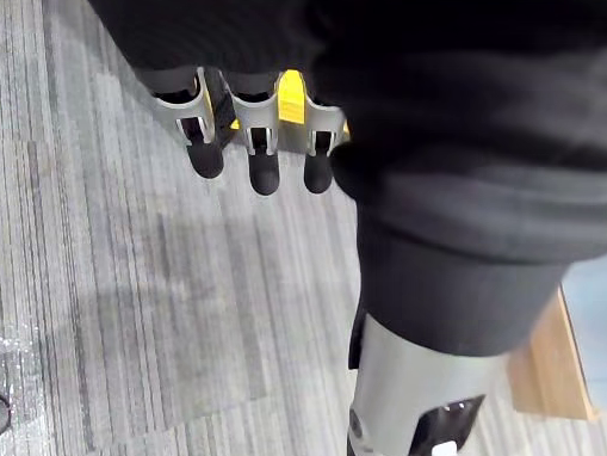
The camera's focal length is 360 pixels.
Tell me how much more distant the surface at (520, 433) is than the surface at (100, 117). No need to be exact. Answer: 0.37 m
